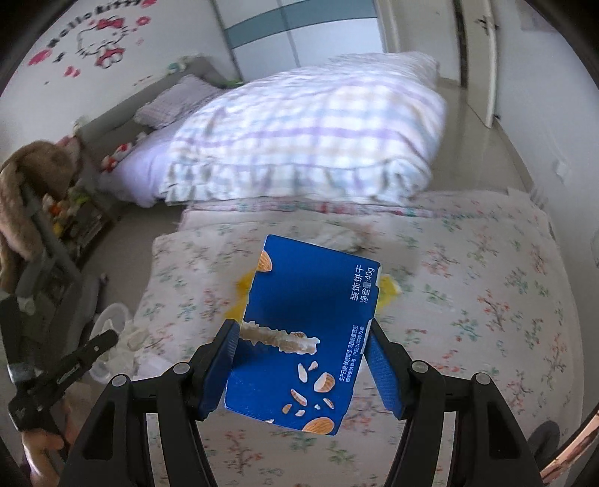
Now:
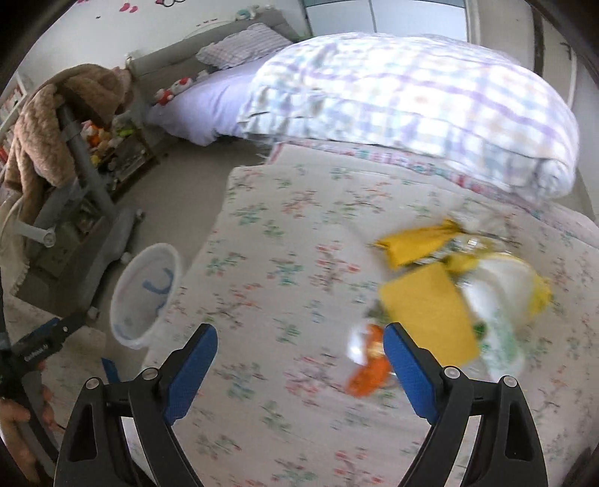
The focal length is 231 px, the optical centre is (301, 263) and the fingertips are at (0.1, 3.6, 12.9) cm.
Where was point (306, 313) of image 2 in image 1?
[198, 337]
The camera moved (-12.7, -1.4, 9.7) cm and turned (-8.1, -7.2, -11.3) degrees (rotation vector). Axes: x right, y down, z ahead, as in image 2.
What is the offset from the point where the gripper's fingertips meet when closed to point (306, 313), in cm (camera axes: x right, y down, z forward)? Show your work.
Same point in image 1: (198, 337)
Lens distortion: too large to triangulate
Depth by eye ~ 22.7 cm
Right of the camera = (x - centre x) * depth / focal length = (306 - 301) * 22.7 / 231 = 0.5 cm
Down from the camera = (y - centre y) * depth / focal length = (313 - 263) * 22.7 / 231 = 4.9 cm
Offset = (right, down, depth) - fingertips = (0.5, 4.9, 22.7) - (0.1, 3.6, 12.9) = (0.4, 1.3, 9.8) cm
Is that point where the fingertips would close? no
